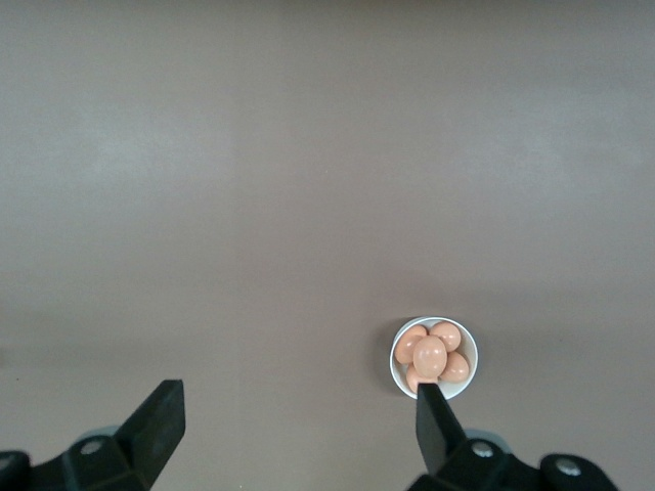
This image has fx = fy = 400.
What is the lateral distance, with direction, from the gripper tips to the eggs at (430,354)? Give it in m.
right 0.144
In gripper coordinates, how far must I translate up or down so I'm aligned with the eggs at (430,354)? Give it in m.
down 0.119
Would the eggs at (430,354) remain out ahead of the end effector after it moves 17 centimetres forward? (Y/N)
Y
